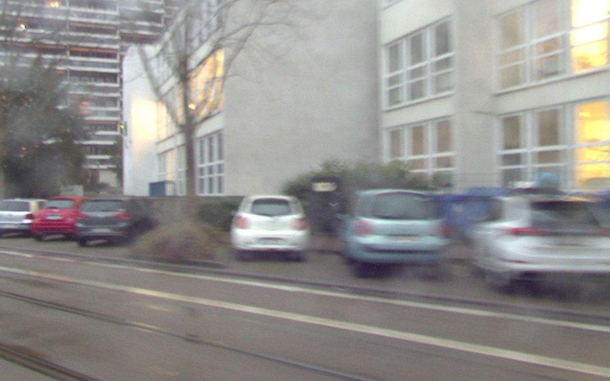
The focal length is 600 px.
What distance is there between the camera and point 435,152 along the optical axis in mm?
23873

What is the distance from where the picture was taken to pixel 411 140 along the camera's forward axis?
2554cm

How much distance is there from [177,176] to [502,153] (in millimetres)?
20318

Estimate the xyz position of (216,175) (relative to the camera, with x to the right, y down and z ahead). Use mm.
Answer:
(-4099, -691, 27858)

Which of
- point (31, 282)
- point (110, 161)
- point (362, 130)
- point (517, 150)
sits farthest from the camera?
point (110, 161)

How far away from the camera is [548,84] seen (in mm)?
20451

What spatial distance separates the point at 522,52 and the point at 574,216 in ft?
56.0

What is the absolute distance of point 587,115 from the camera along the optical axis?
65.9 ft

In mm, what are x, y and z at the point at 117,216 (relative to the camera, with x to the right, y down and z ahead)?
(-5469, 743, 17646)

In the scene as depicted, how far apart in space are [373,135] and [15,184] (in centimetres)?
1959

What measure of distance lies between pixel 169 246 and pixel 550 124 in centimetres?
1708

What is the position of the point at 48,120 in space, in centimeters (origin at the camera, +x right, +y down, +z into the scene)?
(-1288, -342, 3024)

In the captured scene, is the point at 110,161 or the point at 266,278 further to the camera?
the point at 110,161

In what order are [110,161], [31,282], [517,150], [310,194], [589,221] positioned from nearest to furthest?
[589,221], [31,282], [310,194], [517,150], [110,161]

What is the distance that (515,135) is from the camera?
76.4 ft

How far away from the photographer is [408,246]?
10.2 m

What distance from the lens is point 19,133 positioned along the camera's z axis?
1260 inches

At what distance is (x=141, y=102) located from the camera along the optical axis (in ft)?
141

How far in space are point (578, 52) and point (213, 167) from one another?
16024 millimetres

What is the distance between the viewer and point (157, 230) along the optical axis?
609 inches

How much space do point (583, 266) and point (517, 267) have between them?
83cm

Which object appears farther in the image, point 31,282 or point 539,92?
point 539,92

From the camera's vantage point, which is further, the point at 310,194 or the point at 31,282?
the point at 310,194
